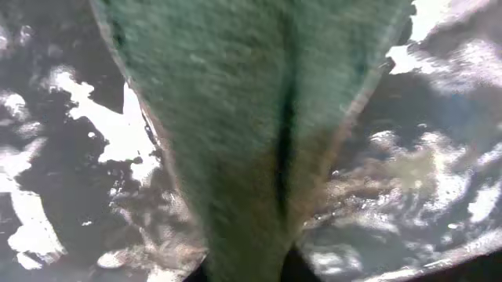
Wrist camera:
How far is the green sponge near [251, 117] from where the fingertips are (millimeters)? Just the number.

47

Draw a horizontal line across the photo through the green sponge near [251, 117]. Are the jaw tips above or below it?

below

